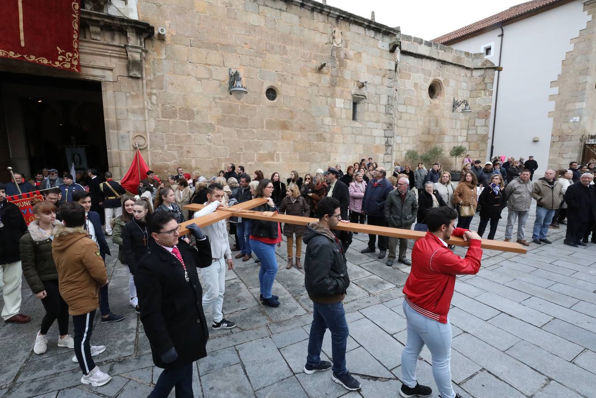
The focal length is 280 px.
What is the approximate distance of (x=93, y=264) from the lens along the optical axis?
8.95 ft

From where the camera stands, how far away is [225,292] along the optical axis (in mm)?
4656

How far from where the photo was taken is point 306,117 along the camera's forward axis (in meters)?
10.7

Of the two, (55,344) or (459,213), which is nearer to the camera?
(55,344)

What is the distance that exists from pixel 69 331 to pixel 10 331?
0.76 meters

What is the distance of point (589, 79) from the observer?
14812mm

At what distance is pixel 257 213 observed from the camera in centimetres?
334

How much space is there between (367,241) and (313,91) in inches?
245

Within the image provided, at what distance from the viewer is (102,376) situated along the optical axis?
276cm

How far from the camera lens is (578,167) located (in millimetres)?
12898

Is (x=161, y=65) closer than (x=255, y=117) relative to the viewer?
Yes

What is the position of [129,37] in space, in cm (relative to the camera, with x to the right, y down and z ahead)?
(-449, -429, 754)

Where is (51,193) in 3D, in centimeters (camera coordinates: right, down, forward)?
(-415, -9, 478)

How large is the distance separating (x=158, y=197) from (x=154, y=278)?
7.43 feet

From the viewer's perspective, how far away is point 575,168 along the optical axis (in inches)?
394

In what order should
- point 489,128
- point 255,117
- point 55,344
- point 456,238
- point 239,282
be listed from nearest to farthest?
point 456,238, point 55,344, point 239,282, point 255,117, point 489,128

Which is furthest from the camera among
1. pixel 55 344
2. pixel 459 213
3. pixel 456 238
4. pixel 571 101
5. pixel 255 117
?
pixel 571 101

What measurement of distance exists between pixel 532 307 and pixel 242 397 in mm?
4251

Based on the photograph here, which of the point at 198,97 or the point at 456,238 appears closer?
the point at 456,238

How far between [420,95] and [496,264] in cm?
1073

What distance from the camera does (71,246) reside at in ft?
8.73

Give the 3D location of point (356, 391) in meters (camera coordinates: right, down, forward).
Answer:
(0.55, 1.82, 2.68)

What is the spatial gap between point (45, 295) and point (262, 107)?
8077 millimetres
